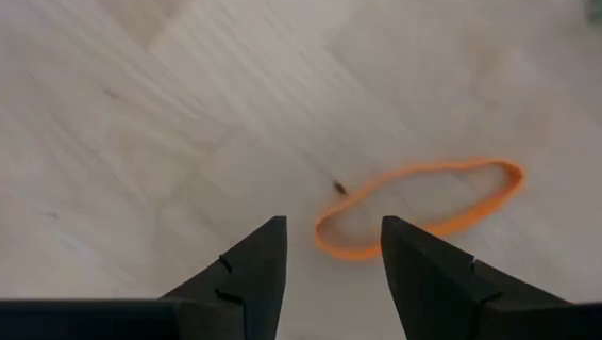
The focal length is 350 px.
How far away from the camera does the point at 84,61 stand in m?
0.136

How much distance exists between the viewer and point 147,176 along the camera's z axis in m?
0.138

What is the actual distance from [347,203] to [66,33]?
129mm

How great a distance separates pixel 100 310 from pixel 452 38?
5.32 inches

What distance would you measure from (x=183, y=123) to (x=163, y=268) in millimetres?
60

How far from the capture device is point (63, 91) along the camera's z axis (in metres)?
0.137

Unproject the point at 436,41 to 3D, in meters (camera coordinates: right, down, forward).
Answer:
(0.050, -0.048, 0.128)

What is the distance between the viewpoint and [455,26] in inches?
4.99

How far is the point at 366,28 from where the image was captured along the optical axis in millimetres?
129

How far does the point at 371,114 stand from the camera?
131 millimetres

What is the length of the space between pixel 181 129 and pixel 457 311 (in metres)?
0.113

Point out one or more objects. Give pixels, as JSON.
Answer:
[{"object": "orange band", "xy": [420, 206]}]

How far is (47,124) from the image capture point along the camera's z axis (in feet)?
0.455

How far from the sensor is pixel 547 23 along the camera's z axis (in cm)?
12.5

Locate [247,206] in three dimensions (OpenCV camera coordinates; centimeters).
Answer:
(-2.1, 1.4, 13.7)
